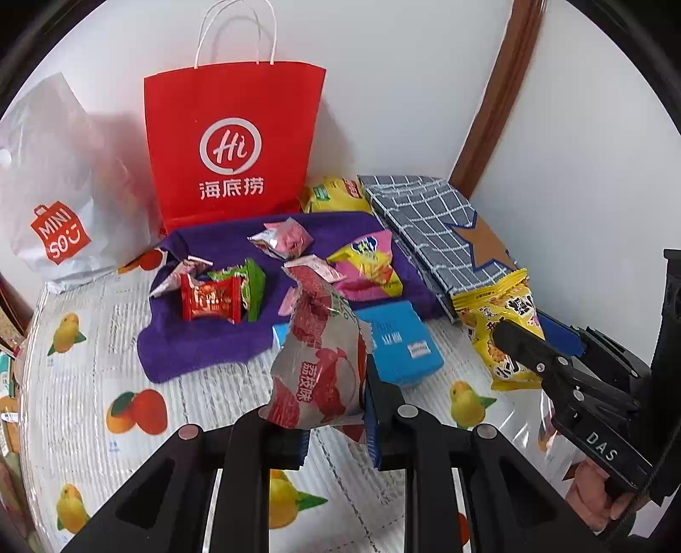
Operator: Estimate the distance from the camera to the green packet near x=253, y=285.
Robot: 28.0 cm
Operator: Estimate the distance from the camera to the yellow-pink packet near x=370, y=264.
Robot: 32.4 cm
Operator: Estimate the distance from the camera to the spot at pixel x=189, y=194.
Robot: 30.8 cm
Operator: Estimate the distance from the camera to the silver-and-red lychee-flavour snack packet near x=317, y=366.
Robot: 7.6 cm
